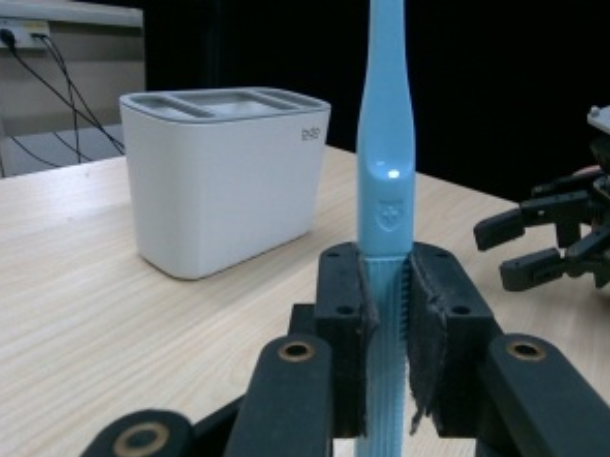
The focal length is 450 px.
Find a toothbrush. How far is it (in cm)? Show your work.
Location: (385, 135)
Edges: (359, 247), (411, 248)
Size in pixels = √((411 − 359)² + (248 − 247)²) = 52 px
Actual size ≈ 1.0 cm
Depth = focal length × actual size / size in pixels = 450 × 1.0 / 52 = 8.7 cm
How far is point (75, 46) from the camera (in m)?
1.457
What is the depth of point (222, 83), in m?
1.375
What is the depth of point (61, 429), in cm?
19.7
